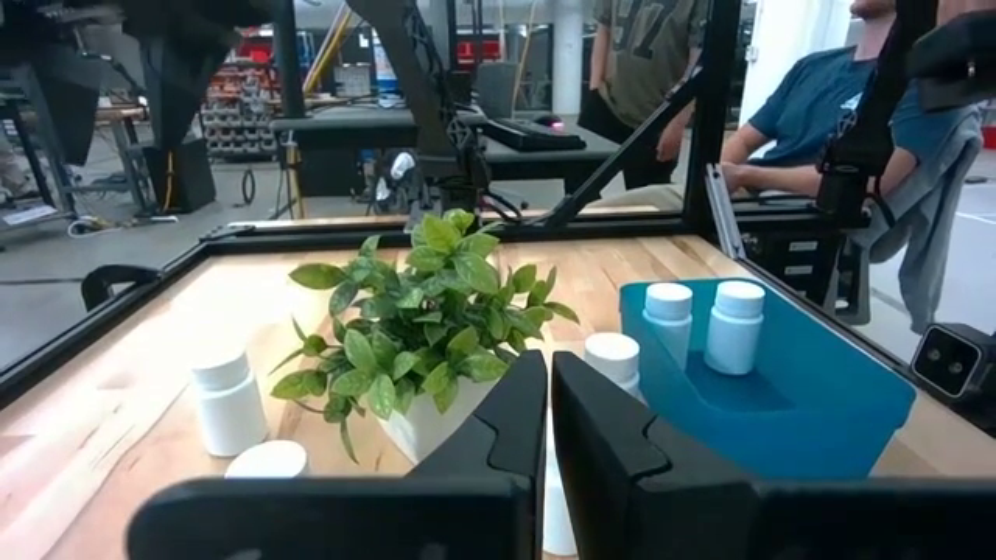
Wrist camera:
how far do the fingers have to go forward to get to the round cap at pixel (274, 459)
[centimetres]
9.1 centimetres
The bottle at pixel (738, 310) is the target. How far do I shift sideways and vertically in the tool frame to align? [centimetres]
right 18.2 centimetres; down 10.4 centimetres
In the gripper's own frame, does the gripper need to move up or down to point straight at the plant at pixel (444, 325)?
down
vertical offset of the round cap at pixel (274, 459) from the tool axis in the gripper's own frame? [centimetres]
down 9.8 centimetres
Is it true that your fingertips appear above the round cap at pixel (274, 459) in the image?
yes
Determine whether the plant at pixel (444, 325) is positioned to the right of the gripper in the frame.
no
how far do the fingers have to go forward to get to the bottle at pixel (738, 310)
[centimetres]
28.3 centimetres
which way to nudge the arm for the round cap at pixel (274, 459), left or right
left
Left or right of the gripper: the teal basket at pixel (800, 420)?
right
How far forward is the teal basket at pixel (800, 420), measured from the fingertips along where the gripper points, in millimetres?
140 millimetres
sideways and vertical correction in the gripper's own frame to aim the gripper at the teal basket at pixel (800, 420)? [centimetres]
right 15.6 centimetres; down 11.1 centimetres
